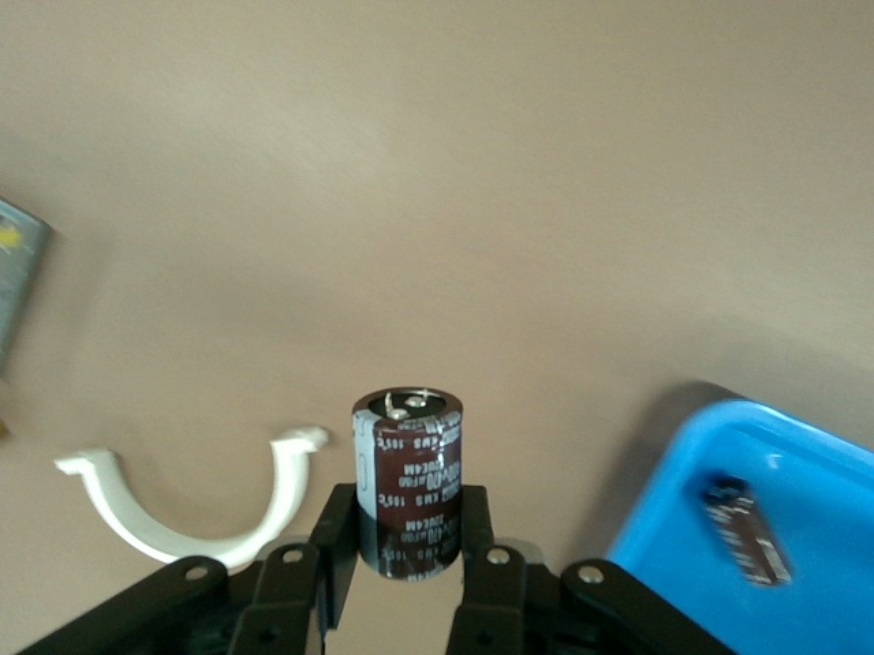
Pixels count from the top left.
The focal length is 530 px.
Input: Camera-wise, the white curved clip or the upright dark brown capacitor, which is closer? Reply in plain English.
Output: Closer: the upright dark brown capacitor
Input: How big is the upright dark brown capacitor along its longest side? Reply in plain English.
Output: 0.052 m end to end.
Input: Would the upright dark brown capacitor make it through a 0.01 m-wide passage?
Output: No
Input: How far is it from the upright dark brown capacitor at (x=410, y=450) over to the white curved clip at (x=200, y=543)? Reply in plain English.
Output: They're about 0.343 m apart.
